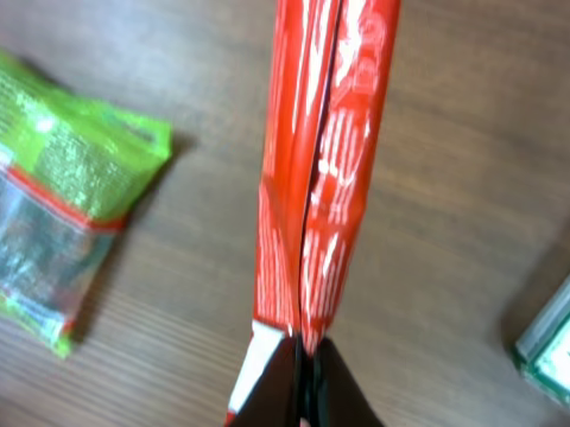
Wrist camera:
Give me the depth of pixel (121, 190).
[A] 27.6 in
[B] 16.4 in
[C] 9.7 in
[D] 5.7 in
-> C
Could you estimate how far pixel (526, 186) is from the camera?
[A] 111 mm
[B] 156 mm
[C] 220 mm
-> C
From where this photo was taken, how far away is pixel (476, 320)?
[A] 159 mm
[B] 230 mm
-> B
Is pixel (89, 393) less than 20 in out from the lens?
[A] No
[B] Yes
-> B
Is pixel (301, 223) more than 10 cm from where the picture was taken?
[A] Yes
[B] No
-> B
